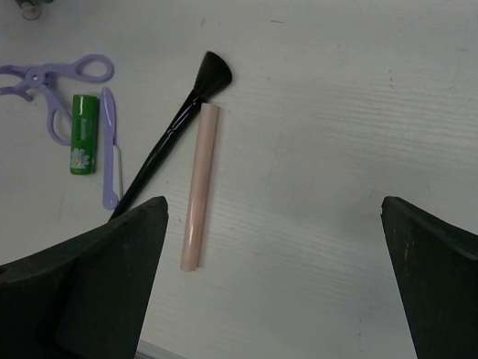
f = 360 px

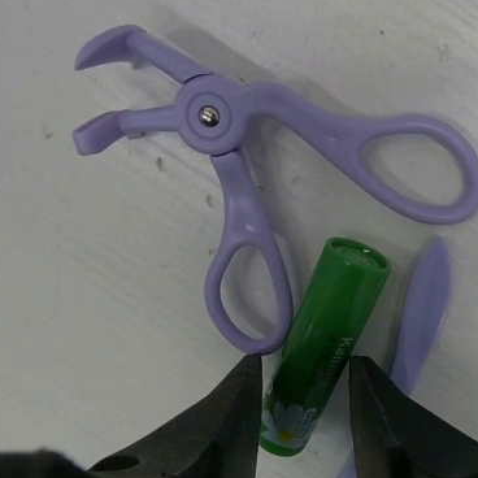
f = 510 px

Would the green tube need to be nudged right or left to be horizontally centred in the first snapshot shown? right
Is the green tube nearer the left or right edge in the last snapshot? right
